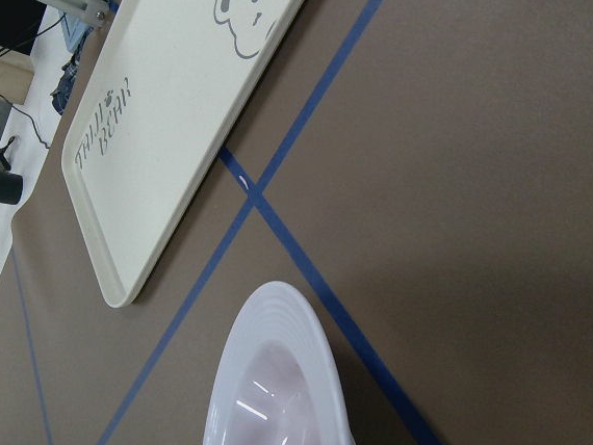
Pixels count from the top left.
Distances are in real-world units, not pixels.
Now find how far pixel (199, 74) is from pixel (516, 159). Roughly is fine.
About 0.28 m apart.
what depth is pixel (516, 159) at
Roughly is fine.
0.21 m from the camera.
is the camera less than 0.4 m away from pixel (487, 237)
yes
